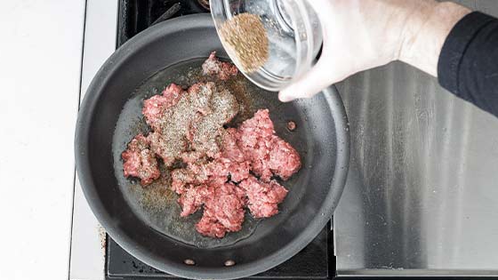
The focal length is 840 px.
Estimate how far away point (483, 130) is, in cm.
95.8
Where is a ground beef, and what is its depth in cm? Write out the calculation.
Location: (212, 154)
Edge pixels: (147, 99), (277, 209)
Apparent size = sqrt((277 - 147)^2 + (209 - 99)^2) = 170 px
True size ≈ 19.1 cm
Distance = focal length * true size / apparent size = 840 * 19.1 / 170 = 94.4 cm
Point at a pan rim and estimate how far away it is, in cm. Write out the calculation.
Location: (163, 261)
Edge pixels: (83, 101), (320, 229)
Apparent size = sqrt((320 - 83)^2 + (229 - 101)^2) = 269 px
True size ≈ 29.1 cm
Distance = focal length * true size / apparent size = 840 * 29.1 / 269 = 90.9 cm
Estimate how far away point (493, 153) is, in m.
0.953
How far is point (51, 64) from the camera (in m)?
1.021
